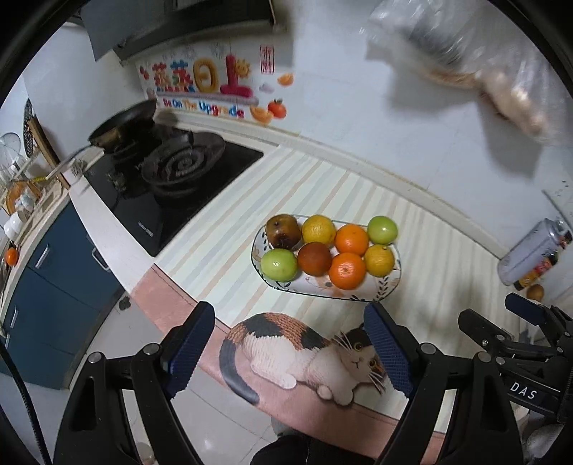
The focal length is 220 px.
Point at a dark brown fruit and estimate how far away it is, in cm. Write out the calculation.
Pixel: (315, 259)
Edges: (298, 254), (331, 262)
Size in pixels = sqrt((331 - 298)^2 + (262 - 254)^2) = 34 px
Real size: about 5.4 cm
Depth = focal length * real size / size in pixels = 220 * 5.4 / 34 = 34.9 cm
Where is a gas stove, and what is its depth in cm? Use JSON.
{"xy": [156, 181], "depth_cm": 47.1}
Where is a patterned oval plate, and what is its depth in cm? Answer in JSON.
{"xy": [375, 289], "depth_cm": 36.5}
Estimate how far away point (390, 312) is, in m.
0.354
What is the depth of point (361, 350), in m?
0.319
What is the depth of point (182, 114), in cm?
71.3
